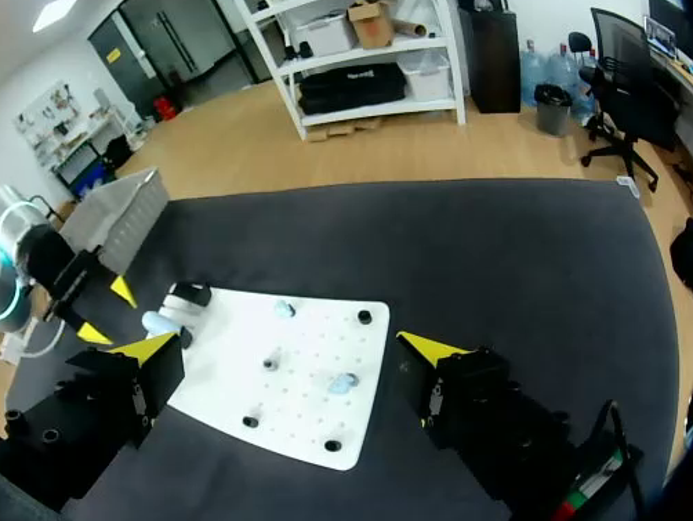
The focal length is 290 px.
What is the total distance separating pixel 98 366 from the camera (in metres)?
0.054

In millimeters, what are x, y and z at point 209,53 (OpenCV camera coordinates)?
(-1659, -2645, 2728)

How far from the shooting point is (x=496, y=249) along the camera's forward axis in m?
0.286

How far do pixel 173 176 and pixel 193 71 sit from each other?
1954mm

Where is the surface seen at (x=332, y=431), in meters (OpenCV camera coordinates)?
(-0.007, 0.147, 0.221)

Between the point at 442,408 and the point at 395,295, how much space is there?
8.52 inches

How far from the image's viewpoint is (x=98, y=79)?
7.963 ft

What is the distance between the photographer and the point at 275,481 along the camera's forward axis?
7.88 inches

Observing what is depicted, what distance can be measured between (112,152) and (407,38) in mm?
3818

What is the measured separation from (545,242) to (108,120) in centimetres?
459.1

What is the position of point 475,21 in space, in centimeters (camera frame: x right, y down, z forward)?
(82.8, -132.4, 114.2)

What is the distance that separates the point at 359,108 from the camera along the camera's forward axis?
1.780 m

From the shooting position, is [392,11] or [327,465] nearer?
[327,465]

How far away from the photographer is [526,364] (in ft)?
0.696

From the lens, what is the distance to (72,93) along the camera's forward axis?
2096 millimetres

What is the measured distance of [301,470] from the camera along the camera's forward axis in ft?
0.671

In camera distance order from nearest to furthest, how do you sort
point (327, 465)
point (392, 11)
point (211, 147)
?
1. point (327, 465)
2. point (392, 11)
3. point (211, 147)

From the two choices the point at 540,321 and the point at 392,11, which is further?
the point at 392,11

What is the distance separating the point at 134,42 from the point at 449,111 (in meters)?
4.035

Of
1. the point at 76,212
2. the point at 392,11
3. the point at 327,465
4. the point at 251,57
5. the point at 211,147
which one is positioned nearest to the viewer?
the point at 327,465

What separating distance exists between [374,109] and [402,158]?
45.1cm

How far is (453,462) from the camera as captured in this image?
18.3 cm

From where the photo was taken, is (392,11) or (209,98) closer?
(392,11)
